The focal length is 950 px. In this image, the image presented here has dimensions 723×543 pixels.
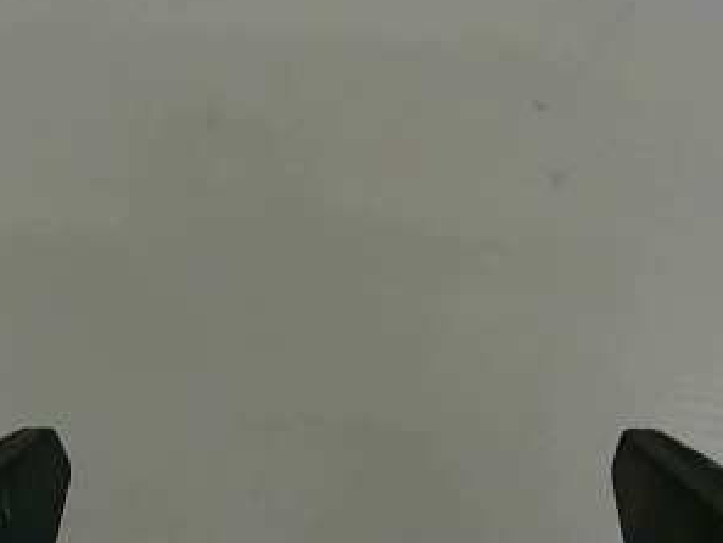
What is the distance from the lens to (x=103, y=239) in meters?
0.28

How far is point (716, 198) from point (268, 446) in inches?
5.46

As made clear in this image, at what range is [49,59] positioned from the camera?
1.030 ft

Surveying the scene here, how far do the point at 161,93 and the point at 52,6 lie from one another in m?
0.06

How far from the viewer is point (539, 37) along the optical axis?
11.31 inches

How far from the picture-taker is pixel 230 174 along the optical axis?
28.7 cm

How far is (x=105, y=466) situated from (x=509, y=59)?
16.5 cm

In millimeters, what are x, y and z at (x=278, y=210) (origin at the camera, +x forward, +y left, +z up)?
(279, 24, 17)

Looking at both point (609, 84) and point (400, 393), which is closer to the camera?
point (400, 393)

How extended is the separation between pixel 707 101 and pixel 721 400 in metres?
0.09

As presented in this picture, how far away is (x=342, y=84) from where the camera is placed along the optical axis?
29.2 cm

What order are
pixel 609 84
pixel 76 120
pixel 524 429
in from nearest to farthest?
pixel 524 429 → pixel 609 84 → pixel 76 120

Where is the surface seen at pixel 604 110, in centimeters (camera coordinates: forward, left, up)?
(27.5, -7.0, 4.5)

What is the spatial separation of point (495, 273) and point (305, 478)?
7.6 centimetres

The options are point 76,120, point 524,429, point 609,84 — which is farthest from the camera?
point 76,120

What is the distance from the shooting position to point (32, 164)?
0.983ft

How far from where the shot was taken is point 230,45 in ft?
1.00

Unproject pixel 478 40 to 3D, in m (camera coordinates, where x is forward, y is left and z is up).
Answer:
(0.290, -0.035, 0.069)

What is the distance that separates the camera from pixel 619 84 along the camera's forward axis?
27.7 centimetres

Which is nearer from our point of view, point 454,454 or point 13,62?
point 454,454

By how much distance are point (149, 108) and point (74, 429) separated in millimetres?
103

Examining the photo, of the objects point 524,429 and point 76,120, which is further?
point 76,120

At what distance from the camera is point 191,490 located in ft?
0.83
